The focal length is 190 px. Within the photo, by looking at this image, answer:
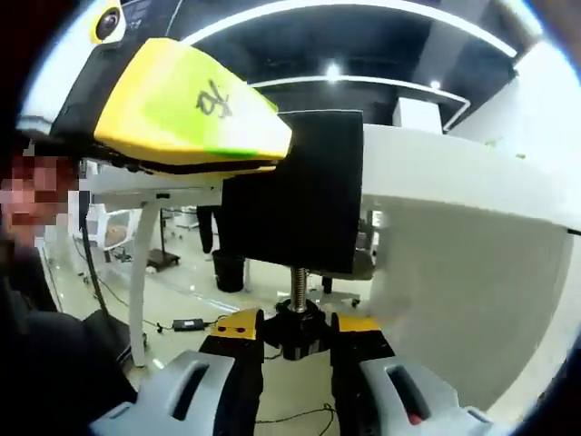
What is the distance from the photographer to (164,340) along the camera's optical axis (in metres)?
0.648

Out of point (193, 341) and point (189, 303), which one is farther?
point (189, 303)

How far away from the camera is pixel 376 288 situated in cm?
102.6

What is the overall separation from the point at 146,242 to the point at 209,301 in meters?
0.861

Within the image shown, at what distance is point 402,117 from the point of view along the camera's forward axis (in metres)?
2.802

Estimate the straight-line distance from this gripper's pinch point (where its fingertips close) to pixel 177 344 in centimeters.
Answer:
100.3

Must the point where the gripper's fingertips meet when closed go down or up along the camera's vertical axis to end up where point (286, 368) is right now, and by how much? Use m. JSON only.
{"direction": "down", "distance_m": 0.629}

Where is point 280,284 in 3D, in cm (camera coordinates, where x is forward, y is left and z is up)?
(157.3, 15.9, -58.1)

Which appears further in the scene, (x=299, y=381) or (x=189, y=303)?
(x=189, y=303)

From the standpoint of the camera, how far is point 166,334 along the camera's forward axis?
0.693m

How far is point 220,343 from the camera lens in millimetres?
64

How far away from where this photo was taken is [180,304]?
3.321 ft

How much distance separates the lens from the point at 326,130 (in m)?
0.054

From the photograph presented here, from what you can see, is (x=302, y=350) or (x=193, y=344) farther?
(x=193, y=344)

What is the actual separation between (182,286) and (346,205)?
1632mm

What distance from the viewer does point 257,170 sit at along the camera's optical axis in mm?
57

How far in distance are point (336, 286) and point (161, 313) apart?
1.387 metres

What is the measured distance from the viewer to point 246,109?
3.8 cm

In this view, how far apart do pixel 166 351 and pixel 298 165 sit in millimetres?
1056

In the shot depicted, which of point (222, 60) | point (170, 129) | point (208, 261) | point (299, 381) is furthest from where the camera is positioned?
point (222, 60)

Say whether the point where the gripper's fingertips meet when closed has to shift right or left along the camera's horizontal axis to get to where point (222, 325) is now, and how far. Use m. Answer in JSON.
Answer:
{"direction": "left", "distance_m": 0.049}

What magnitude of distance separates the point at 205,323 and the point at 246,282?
1.855ft

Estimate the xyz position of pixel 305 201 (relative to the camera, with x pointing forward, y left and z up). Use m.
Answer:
(0.057, -0.002, 0.005)

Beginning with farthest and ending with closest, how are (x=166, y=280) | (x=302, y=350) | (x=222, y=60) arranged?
(x=222, y=60) → (x=166, y=280) → (x=302, y=350)

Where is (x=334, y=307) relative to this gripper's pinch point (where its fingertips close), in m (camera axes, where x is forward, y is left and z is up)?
(1.068, -0.229, -0.563)

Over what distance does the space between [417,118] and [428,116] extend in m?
0.285

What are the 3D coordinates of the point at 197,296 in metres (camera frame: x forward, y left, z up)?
(1.171, 0.745, -0.580)
